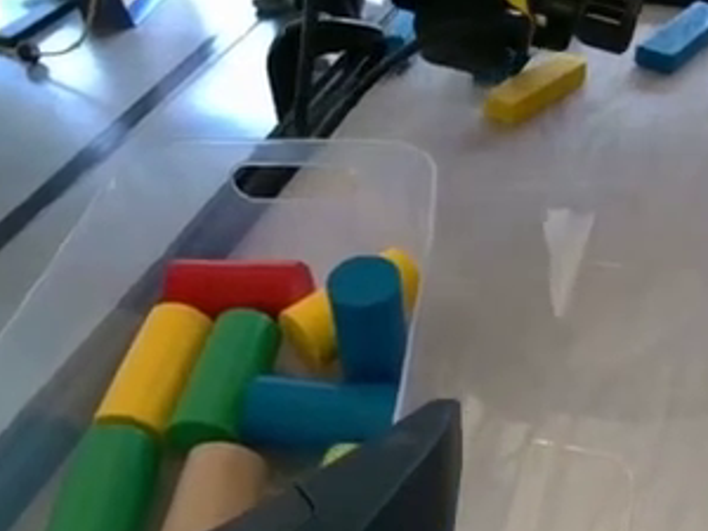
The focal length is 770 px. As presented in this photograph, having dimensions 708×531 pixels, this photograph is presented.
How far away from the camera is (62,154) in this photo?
88.45 inches

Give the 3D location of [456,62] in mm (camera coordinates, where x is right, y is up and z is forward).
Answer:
(58, 113, 429)

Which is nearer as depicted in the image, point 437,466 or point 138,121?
point 437,466

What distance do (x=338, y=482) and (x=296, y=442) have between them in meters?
0.23

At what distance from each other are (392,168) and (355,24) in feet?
0.48

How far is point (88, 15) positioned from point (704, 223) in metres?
2.75

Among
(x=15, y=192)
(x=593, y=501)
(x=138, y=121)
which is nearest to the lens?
(x=593, y=501)

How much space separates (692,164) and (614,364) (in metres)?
0.17

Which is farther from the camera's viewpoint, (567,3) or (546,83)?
(546,83)

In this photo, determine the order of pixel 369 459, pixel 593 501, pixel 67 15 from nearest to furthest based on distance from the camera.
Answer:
pixel 369 459 → pixel 593 501 → pixel 67 15

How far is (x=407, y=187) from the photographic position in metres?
0.44

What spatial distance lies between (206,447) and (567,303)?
17.8 cm

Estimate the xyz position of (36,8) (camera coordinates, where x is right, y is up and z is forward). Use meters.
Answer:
(-1.051, 0.874, 2.917)

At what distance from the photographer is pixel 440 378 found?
1.124 feet

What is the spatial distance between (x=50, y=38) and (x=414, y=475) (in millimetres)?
2974

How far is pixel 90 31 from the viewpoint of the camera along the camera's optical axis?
109.70 inches

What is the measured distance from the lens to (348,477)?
7.5 centimetres

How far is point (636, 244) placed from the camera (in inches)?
15.16

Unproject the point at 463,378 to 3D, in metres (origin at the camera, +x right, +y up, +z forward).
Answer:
(0.050, -0.051, 0.340)

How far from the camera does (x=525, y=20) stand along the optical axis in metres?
0.40

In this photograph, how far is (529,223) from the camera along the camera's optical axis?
1.351ft

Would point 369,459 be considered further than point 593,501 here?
No

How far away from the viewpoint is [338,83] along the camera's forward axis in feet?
1.74
